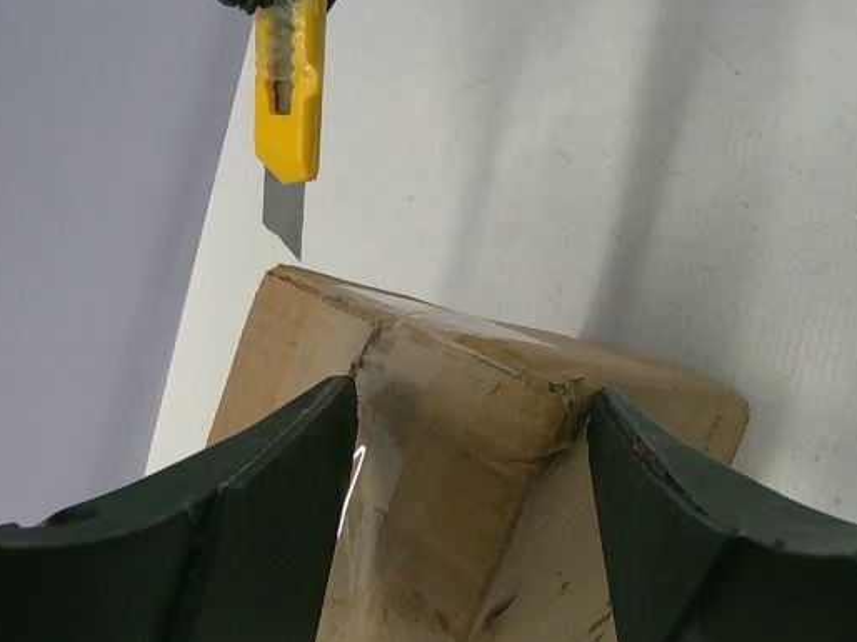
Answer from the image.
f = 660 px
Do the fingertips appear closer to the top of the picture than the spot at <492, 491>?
Yes
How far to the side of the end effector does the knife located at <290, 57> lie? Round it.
Left 4 centimeters
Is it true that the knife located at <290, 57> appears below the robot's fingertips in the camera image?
No
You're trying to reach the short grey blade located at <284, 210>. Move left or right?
Left
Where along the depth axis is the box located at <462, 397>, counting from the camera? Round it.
15 centimeters
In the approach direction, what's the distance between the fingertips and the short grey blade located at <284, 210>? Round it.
6 centimeters
